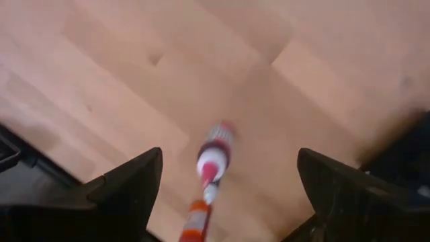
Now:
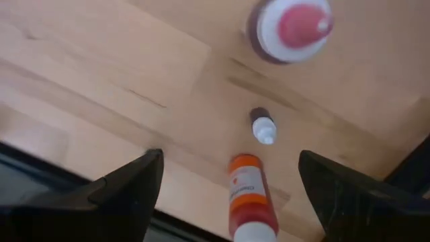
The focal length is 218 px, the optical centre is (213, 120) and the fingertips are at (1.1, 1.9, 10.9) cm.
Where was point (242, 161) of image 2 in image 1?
[197, 206]
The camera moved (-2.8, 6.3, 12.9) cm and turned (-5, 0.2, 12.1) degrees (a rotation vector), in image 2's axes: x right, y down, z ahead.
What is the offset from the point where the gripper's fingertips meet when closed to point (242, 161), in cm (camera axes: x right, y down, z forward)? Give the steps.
Match in image 1: (197, 206)
Lens distortion: small
Without the rotation = (197, 206) rotated by (5, -0.2, -12.1) degrees = (213, 186)
Shift in x = 213 − 242 = -29 px
Pixels from centre = 213 − 213 = 0 px
Depth = (focal length × move right − pixels from centre × move ahead) ÷ shift = (218 × (-2.8) − 0 × 12.9) ÷ (-29) = (-610.4 − 0) ÷ (-29) = -610.4 ÷ (-29) = 21.0 cm
Right of the camera = (x − centre x) × depth ÷ focal length = (242 − 213) × 21.0 ÷ 218 = 2.8 cm
Down from the camera = (y − centre y) × depth ÷ focal length = (161 − 120) × 21.0 ÷ 218 = 3.9 cm
From the fingertips = (right, down, depth) − fingertips = (2.8, 3.9, 21.0) − (1.1, 1.9, 10.9) = (1.7, 2.0, 10.1) cm
Between the fingers? no
